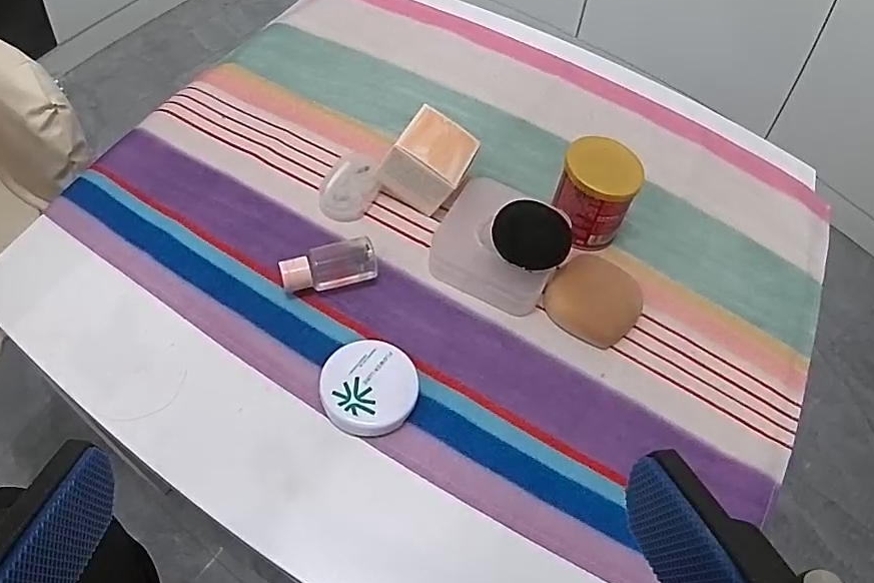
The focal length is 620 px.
In a top-to-bottom list of what's in the photo, would the yellow lid @ (597, 192) be placed after the round white compact @ (369, 388)?
Answer:
No
Which side edge, left or right, would the yellow lid @ (597, 192) leave the frame through if it took the shortest horizontal path out?
Answer:
Right
If this photo were rotated 360 degrees, which side would the tan sponge @ (595, 300) be on, left or right?
Answer:
Right
If a pointer landed on the round white compact @ (369, 388) when it was meant for the black puff @ (530, 237), which direction would correct it, left or right?
Answer:
Right
In a left-right mirrored copy of the photo, which side of the round white compact @ (369, 388) is the yellow lid @ (597, 192) on, right or left?
Answer:
Left
